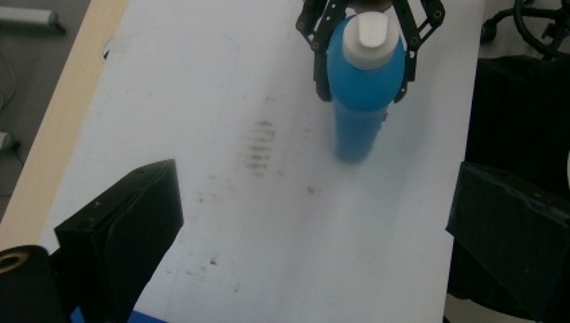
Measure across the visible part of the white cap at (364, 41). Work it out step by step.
True size ≈ 3.2 cm
Edges: (343, 41), (398, 41)
Apparent size = 398 − 343 = 55 px
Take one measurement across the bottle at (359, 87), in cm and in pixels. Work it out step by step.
True size ≈ 4.7 cm
Edges: (330, 87), (399, 87)
Apparent size = 399 − 330 = 69 px
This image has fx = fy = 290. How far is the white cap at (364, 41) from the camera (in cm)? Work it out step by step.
Distance = focal length × true size ÷ apparent size = 290 × 3.2 ÷ 55 = 16.9 cm
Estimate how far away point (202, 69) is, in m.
0.405
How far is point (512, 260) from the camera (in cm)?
7.0
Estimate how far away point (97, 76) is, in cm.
44.3
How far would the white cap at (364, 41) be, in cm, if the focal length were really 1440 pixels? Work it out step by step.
Distance = focal length × true size ÷ apparent size = 1440 × 3.2 ÷ 55 = 83.8 cm
